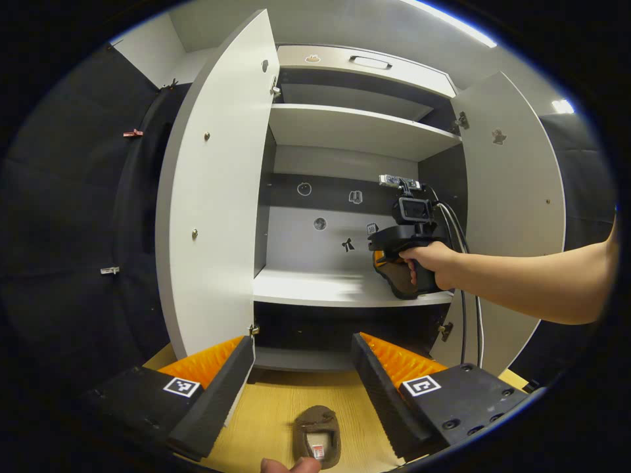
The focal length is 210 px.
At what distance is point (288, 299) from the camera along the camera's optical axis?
0.39 meters

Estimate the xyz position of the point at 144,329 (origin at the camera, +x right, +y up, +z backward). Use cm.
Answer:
(-85.3, -53.5, -69.2)

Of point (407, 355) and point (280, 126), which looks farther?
point (280, 126)

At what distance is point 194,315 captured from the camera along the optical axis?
0.540ft

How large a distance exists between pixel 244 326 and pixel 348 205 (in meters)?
0.50

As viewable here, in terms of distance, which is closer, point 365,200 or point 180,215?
point 180,215

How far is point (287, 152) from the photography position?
642mm

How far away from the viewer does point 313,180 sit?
0.65 metres

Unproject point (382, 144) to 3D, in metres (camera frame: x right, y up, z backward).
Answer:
(0.205, 0.314, -0.555)

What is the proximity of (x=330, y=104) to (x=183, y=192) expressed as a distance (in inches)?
26.49

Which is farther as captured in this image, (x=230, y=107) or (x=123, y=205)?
(x=123, y=205)

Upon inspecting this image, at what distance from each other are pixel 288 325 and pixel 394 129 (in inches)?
27.89

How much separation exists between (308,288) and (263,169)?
0.34m

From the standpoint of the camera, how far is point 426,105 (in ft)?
1.53

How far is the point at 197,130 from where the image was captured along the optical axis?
134 millimetres

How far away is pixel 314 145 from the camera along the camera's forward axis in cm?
62.4

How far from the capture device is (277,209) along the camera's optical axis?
2.153ft

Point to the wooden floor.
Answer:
[263, 413]
